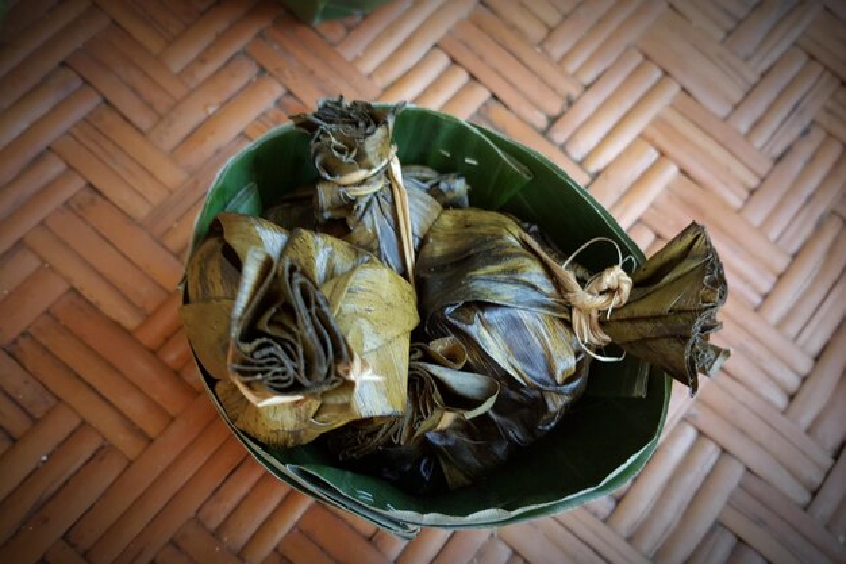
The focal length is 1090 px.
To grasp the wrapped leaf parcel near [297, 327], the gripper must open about 84 millimeters.
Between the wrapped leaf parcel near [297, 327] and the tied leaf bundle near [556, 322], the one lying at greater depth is the tied leaf bundle.
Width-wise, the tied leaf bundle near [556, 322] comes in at 74 millimeters.
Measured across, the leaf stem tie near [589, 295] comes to 24 millimeters.
